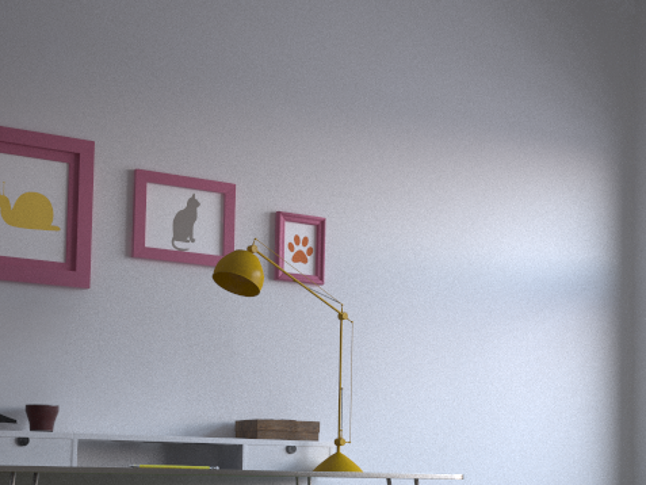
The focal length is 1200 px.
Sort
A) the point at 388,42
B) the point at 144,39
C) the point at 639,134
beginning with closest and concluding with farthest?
the point at 144,39, the point at 388,42, the point at 639,134

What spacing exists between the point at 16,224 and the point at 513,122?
188cm

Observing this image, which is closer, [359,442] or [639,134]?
[359,442]

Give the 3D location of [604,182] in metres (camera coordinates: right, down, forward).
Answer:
(1.09, -0.23, 4.65)

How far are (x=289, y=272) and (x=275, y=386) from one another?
37 cm

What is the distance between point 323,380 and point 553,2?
69.5 inches

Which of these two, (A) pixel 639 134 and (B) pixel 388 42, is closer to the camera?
(B) pixel 388 42

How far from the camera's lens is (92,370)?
11.7 ft

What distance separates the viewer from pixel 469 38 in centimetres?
443

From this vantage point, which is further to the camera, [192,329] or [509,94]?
[509,94]

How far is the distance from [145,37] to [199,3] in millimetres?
226

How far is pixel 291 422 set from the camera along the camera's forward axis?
12.0 feet

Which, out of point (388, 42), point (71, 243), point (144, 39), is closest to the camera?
point (71, 243)

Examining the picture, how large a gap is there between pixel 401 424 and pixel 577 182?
1224mm

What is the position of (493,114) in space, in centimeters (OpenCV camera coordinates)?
(62, -46, 444)

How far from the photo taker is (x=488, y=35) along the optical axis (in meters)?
4.48

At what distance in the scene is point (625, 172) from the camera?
4.71 meters

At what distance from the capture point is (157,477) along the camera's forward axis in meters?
3.60

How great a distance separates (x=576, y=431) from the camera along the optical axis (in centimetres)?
440

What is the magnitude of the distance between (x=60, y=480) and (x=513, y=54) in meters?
2.27

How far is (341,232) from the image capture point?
4050mm

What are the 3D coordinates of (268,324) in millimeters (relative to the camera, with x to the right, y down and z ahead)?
(-174, 263, 3866)

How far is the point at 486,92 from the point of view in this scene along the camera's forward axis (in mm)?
4436
